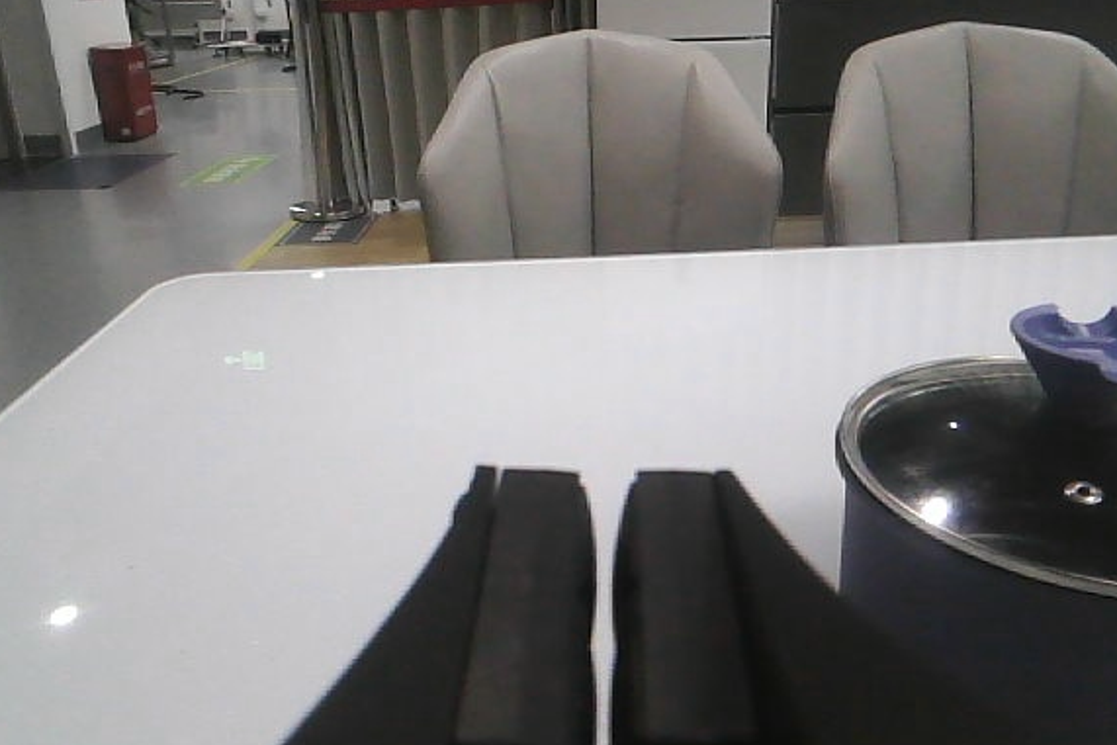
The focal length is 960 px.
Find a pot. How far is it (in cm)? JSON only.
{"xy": [1078, 438], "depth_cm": 34.5}
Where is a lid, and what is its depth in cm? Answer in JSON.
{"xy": [1114, 509], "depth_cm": 31.4}
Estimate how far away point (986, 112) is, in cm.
129.9
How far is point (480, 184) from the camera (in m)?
1.225
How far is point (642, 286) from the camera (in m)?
0.816
